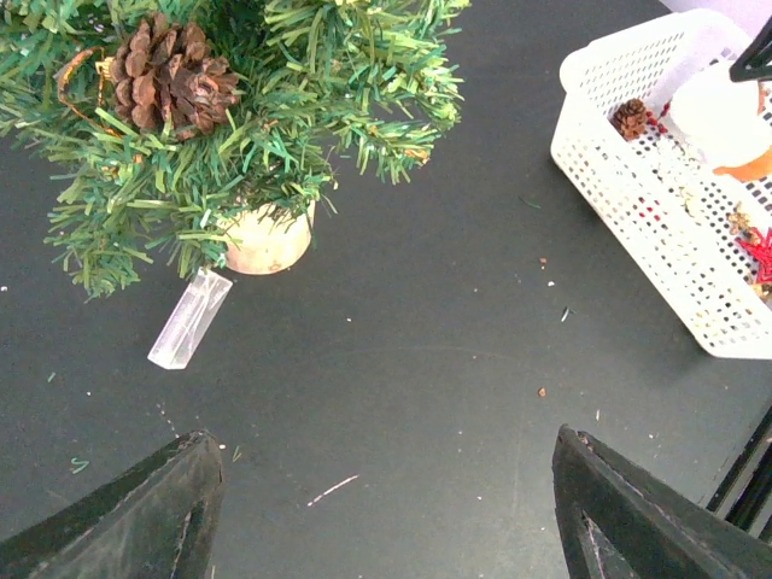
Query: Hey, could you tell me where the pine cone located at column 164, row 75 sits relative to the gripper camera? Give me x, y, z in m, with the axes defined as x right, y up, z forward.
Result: (-0.077, 0.075, 0.162)
